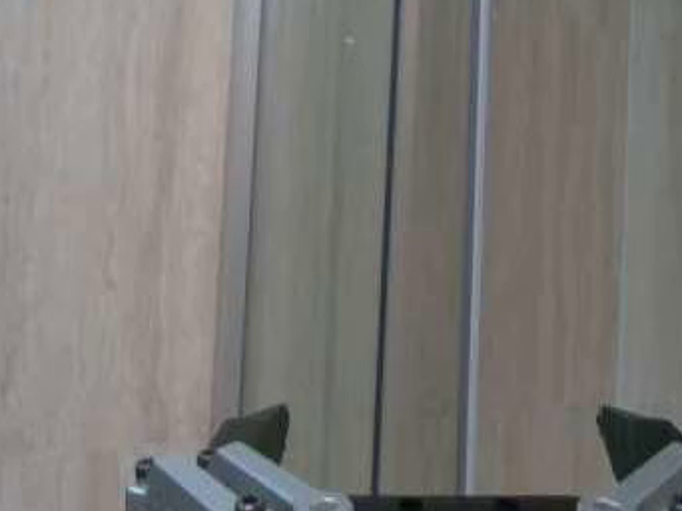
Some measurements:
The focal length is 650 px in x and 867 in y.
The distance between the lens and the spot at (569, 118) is 1.282 m.
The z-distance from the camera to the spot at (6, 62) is 0.830 m.
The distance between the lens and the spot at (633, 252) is 1.319 m.
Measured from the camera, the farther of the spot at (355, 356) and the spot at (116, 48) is the spot at (355, 356).
